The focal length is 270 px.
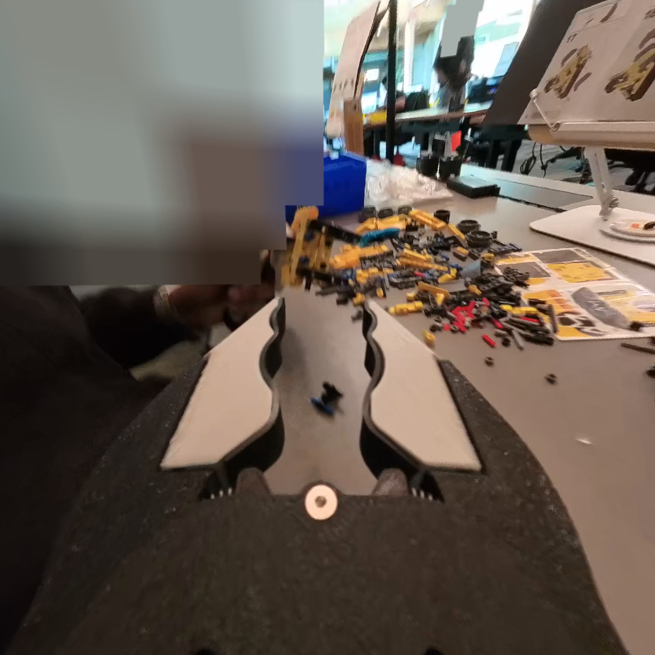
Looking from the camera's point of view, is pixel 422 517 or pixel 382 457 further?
pixel 382 457

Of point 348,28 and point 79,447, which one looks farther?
point 348,28

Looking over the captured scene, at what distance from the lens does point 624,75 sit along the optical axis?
0.314 meters

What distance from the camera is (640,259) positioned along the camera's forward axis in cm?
34.3

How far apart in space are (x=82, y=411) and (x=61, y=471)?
4.4 cm

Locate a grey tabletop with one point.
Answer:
(531, 443)

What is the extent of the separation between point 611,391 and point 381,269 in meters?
0.270

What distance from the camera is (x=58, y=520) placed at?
14.5 cm

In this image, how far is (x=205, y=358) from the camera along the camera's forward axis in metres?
0.086

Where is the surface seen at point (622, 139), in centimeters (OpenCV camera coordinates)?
(33.6, -21.5, 31.3)

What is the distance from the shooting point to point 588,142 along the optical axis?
0.347 metres

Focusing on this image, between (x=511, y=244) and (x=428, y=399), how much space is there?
44.5 cm

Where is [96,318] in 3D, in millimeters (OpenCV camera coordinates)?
(-256, -10, 304)

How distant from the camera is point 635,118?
11.93 inches

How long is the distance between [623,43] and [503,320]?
35.9 centimetres

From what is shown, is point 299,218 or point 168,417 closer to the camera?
point 168,417

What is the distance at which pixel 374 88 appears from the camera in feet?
15.836

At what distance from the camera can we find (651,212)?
0.450 meters
